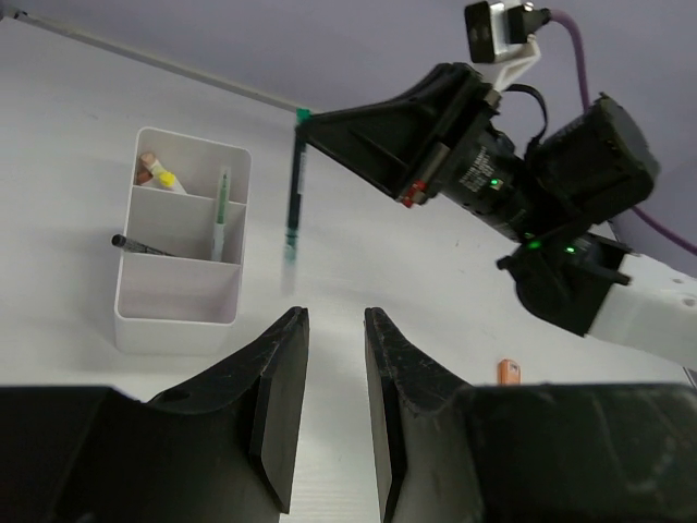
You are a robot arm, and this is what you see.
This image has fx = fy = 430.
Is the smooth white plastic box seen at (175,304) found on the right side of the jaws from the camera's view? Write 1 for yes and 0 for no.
0
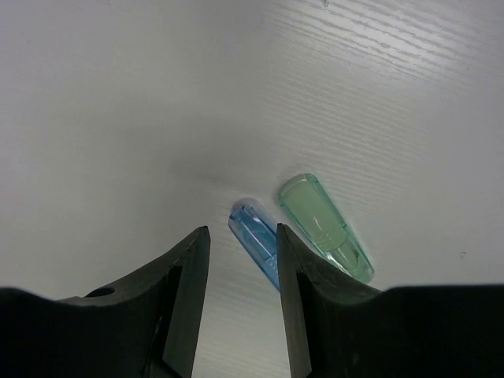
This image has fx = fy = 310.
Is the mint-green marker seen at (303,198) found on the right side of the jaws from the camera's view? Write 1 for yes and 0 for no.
1
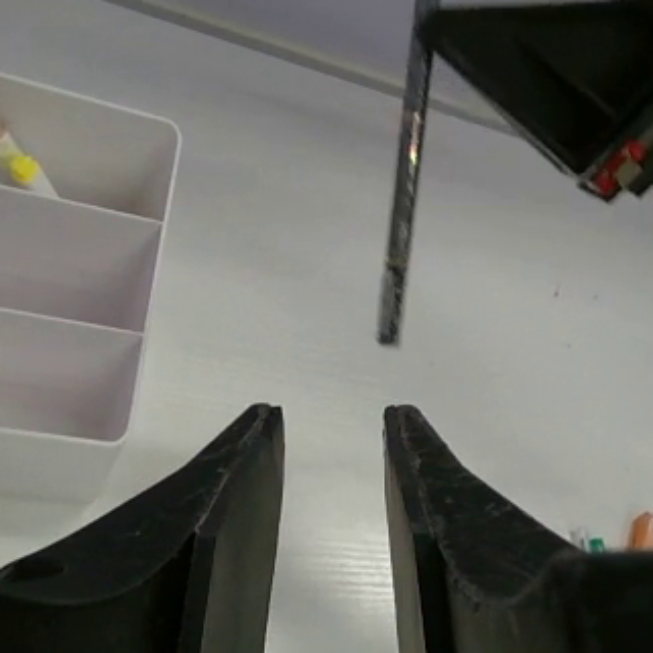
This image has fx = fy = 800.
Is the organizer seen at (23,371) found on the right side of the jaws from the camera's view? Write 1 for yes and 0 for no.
0
